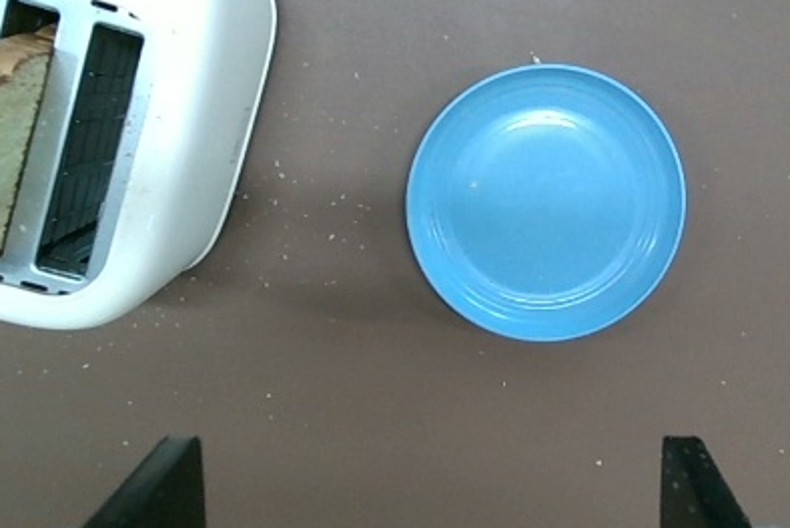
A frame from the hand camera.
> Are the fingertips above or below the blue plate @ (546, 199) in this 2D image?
Below.
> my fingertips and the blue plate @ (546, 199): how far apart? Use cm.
About 40.4 cm.
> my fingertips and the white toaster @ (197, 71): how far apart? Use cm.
About 28.1 cm.
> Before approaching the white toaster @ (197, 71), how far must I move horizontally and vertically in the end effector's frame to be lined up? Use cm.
13.4 cm left; 8.6 cm up.
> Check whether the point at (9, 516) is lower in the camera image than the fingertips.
Yes.
